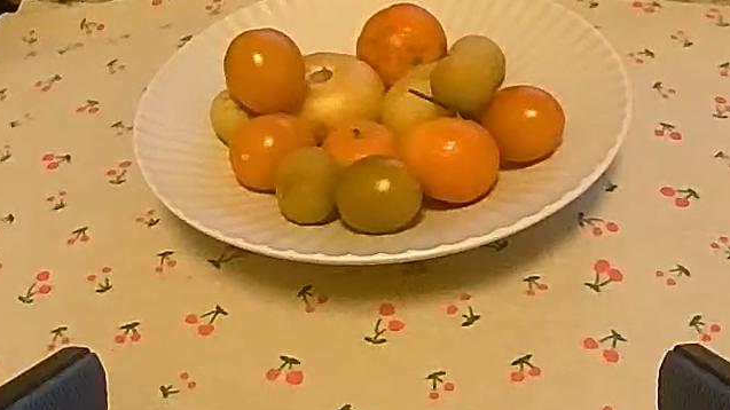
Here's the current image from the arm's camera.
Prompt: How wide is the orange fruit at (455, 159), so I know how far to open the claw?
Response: Just about 3.2 cm.

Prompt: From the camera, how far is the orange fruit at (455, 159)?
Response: 31.4 cm, roughly.

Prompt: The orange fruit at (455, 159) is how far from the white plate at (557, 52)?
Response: 10.3 cm or so.

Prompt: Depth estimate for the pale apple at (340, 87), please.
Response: Depth: 36.3 cm.

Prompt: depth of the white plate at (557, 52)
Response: It's 38.7 cm away.

